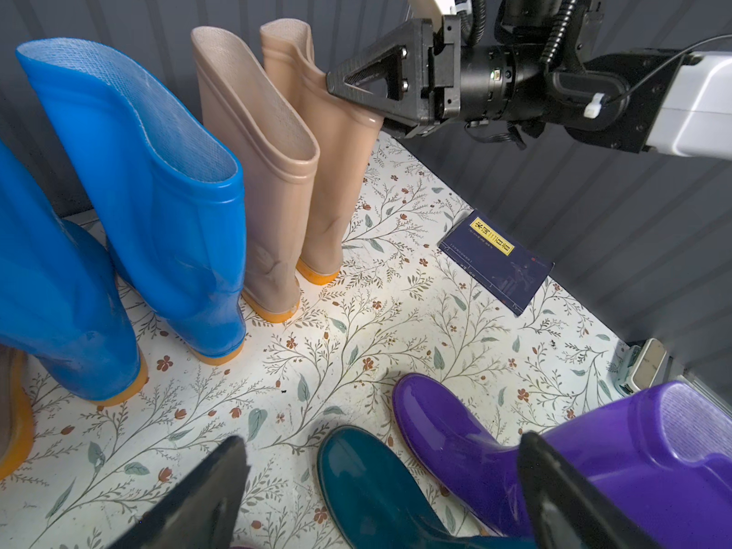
**Question:** what depth is point (x=423, y=302) at
Give it in cm.
**Answer:** 49.8 cm

**Question:** Say the depth of point (x=339, y=29). Give it in cm.
**Answer:** 54.7 cm

**Question:** I need to know if point (x=457, y=244) is closer than 20 cm to the camera. Return a boolean.
**Answer:** false

**Question:** So is point (x=561, y=285) further from the camera than 100 cm, would you say? Return a boolean.
**Answer:** false

**Question:** Need depth of point (x=323, y=292) from the camera. Give it in cm.
**Answer:** 46.8 cm

**Question:** Between point (x=323, y=292) and point (x=457, y=244), how far is it in cm?
**Answer:** 27.3 cm

**Question:** Work out how far point (x=368, y=136) is from the camera's viewpoint. Give it in cm.
**Answer:** 27.4 cm

